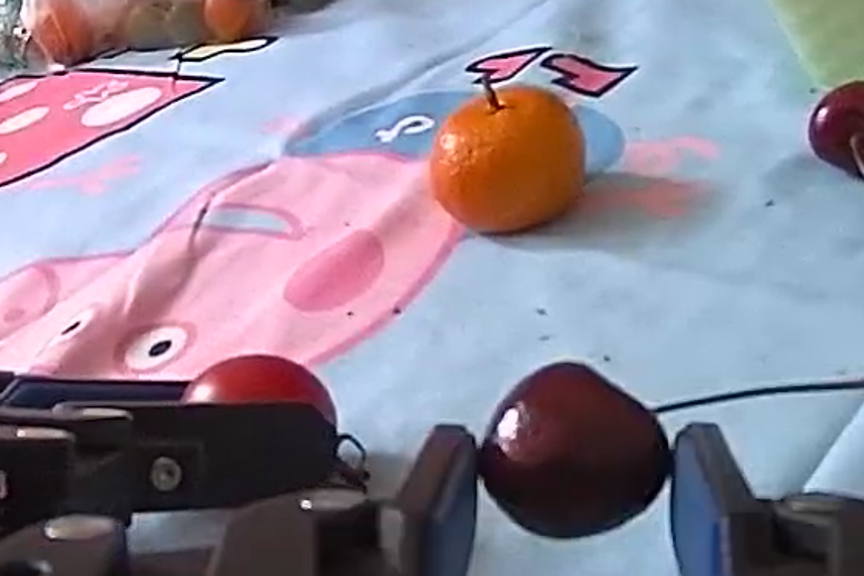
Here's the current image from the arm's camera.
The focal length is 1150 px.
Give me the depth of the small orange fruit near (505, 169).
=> 29.4 centimetres.
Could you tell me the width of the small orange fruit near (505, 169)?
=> 4.0 centimetres.
